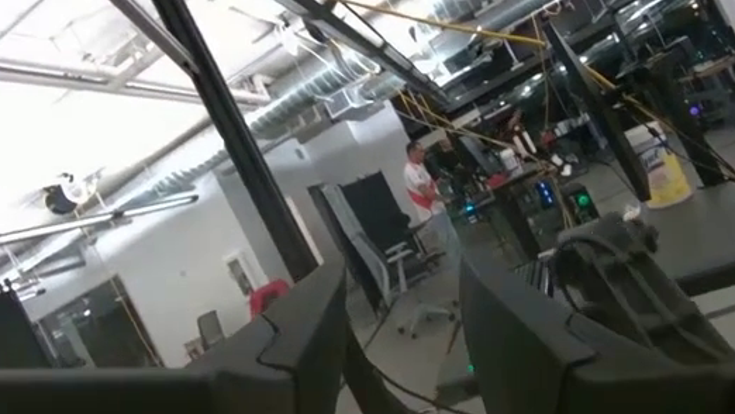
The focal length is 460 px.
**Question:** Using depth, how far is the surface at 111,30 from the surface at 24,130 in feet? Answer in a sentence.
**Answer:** The surface at 111,30 and the surface at 24,130 are 3.9 feet apart.

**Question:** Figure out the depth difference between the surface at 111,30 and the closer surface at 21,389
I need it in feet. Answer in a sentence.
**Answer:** The surface at 111,30 sits deeper in the scene than the surface at 21,389, by 9.4 feet.

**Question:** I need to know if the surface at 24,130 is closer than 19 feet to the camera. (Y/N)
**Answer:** Y

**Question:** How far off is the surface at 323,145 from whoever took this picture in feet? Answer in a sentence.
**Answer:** The surface at 323,145 appears at a camera distance of 17.3 feet.

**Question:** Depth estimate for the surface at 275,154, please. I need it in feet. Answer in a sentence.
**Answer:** The range from the camera to the surface at 275,154 is 17.2 feet.

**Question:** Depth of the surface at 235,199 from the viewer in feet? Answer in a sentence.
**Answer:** Measured from the camera, the surface at 235,199 is 17.7 feet away.

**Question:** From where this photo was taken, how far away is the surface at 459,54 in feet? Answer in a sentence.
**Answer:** The estimated depth of the surface at 459,54 from the camera is 18.0 feet.

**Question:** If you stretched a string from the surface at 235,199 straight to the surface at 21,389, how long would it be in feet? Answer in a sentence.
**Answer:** The actual distance between the surface at 235,199 and the surface at 21,389 is close to 18.3 feet.

